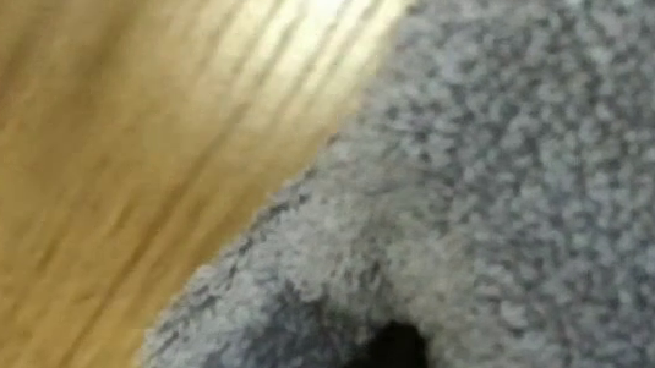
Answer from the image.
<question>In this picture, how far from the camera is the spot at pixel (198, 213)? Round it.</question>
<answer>18 centimeters</answer>
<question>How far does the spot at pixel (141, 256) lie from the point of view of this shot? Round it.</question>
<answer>19 centimeters</answer>
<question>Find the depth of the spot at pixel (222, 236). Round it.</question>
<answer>18 centimeters</answer>
